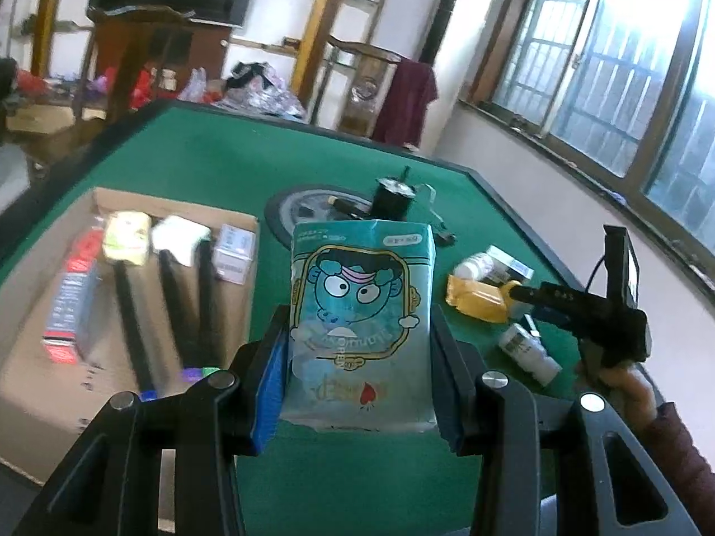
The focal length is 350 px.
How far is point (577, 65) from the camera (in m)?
1.32
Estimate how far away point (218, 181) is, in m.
0.46
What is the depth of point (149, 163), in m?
0.44
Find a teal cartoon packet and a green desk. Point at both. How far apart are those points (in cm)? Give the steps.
Teal cartoon packet: at (361, 325), depth ≈ 10.1 cm
Green desk: at (218, 168), depth ≈ 49.2 cm
Difference across the image ≈ 24.2 cm
Depth difference = 49.2 - 10.1 = 39.1 cm
Total distance = √(difference across the image² + depth difference²) = √(24.2² + 39.1²) = 46.0 cm
